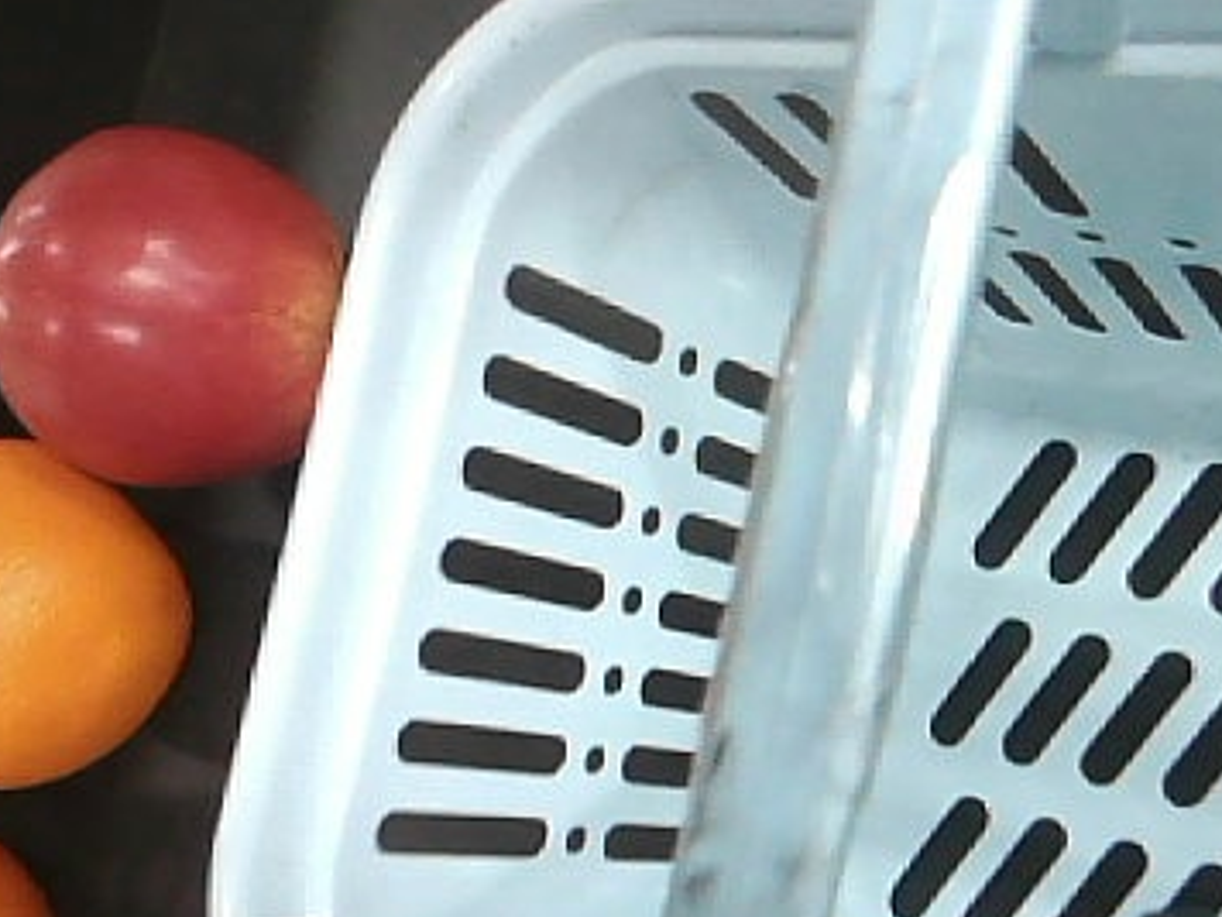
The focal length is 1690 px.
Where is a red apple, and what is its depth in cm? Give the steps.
Location: (166, 300)
Endpoints: (122, 481), (192, 130)
Apparent span = √((192 − 122)² + (481 − 130)²) = 358 px
Real span ≈ 9.5 cm
Depth = focal length × real span / apparent span = 1690 × 9.5 / 358 = 44.8 cm
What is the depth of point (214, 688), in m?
0.495
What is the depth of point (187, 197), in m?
0.436
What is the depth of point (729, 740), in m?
0.124
